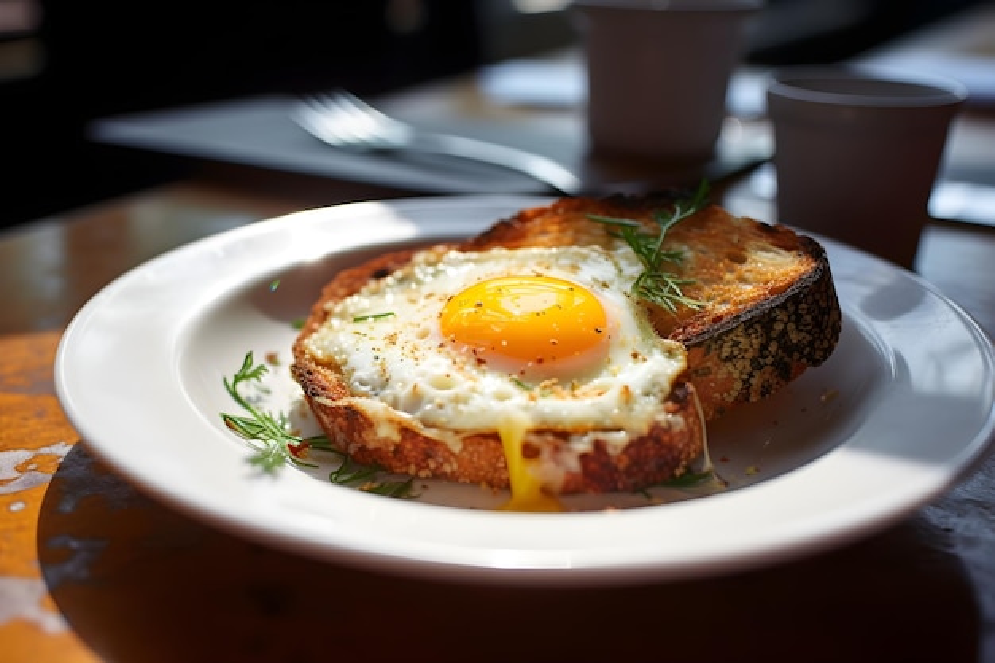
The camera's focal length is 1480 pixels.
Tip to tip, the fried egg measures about 10.0 centimetres.
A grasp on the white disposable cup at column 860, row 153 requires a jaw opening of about 7.4 centimetres.
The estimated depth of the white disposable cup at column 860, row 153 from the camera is 52.7 centimetres.
